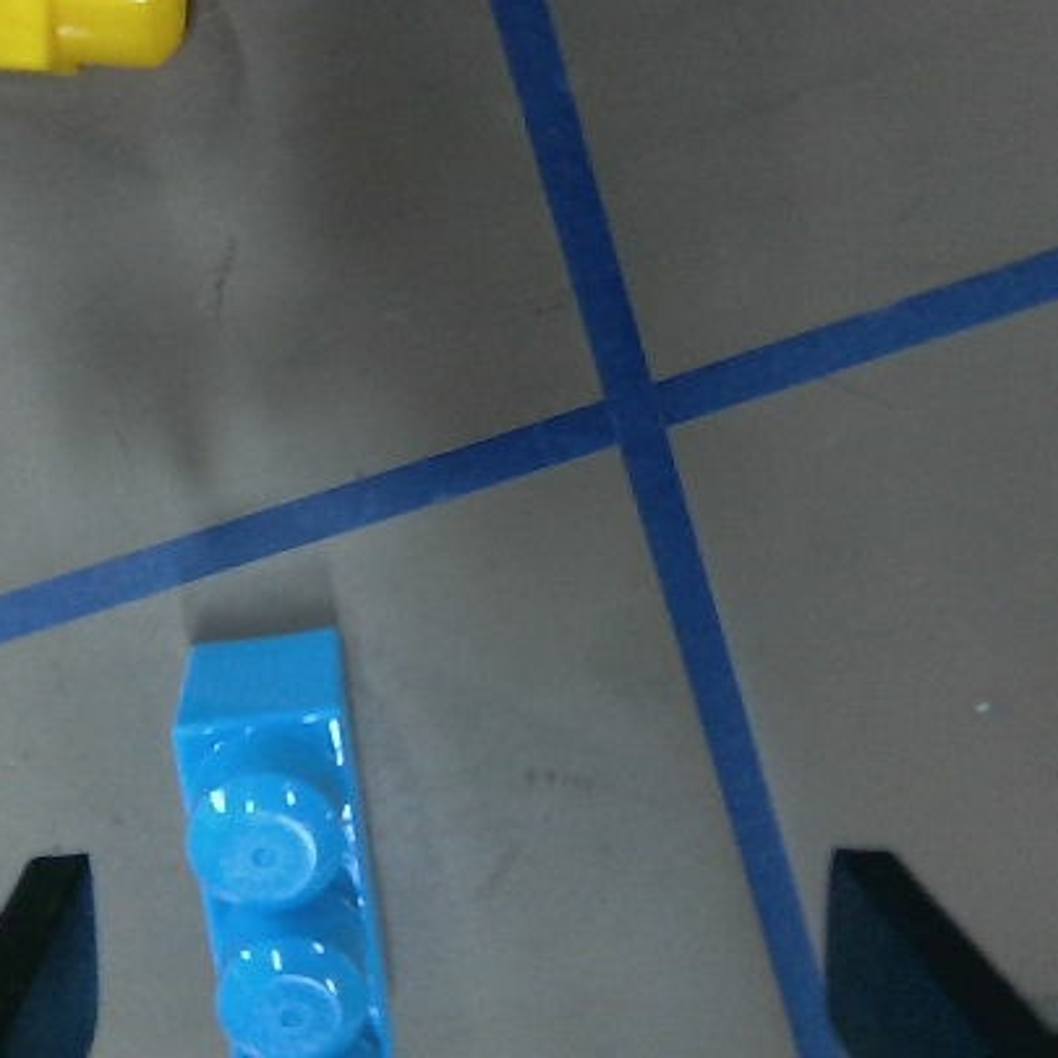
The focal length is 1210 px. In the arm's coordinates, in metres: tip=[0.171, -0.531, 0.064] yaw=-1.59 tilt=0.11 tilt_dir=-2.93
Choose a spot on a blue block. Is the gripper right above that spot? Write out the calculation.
Blue block: pixel (265, 743)
Going straight down, the gripper lands at: (424, 618)
Gap right in the image: about -0.031 m
Gap up in the image: about -0.008 m
Image right, in the arm's axes = (cos(yaw), sin(yaw)) = (cos(-1.59), sin(-1.59)) = (-0.019, -1.000)
Image up, in the arm's axes = (-sin(yaw), cos(yaw)) = (1.000, -0.019)
Move = gap right * image right + gap up * image up = -0.031 * (-0.019, -1.000) + (-0.008) * (1.000, -0.019) = (-0.007, 0.031) m
Target = tip + move = (0.171, -0.531) + (-0.007, 0.031) = (0.164, -0.500) m
Distance to move = sqrt((-0.007)^2 + 0.031^2) = 0.032 m
Lined up (within 0.02 m)? 0.032 >= 0.02, so no
